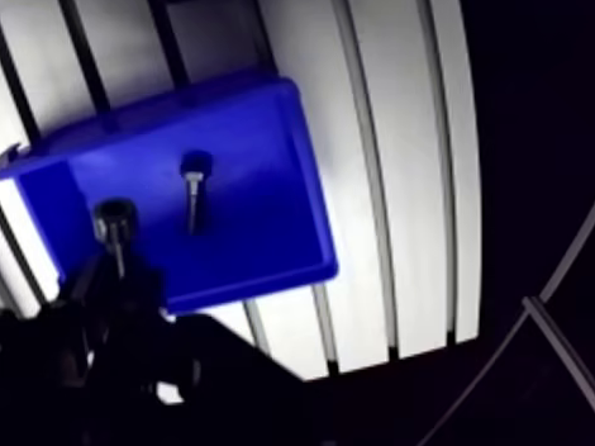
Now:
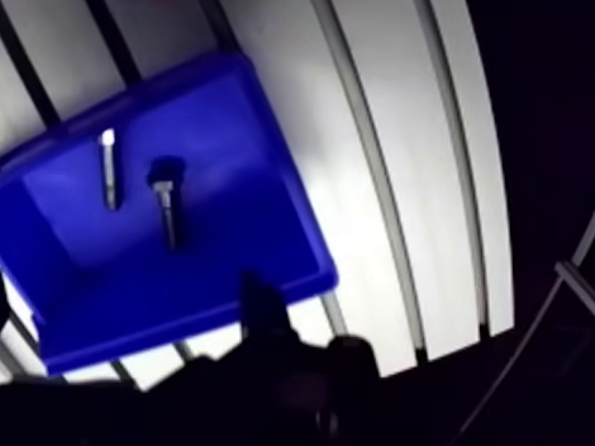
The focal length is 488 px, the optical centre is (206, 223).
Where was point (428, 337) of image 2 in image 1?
[401, 337]
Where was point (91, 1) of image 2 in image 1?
[154, 8]
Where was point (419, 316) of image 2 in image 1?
[395, 315]
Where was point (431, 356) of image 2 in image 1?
[401, 355]
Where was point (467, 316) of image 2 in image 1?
[437, 323]
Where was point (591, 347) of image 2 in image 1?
[551, 382]
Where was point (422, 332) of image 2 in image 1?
[396, 331]
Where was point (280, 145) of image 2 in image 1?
[308, 152]
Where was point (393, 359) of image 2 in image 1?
[368, 353]
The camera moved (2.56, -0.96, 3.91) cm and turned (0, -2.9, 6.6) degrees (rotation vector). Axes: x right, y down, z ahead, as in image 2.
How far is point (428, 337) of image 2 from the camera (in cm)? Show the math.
In image 1: (401, 337)
Lens distortion: too large to triangulate
Estimated depth ≈ 29.9 cm
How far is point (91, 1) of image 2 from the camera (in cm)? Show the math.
In image 1: (154, 8)
Lens distortion: too large to triangulate
Estimated depth ≈ 21.8 cm
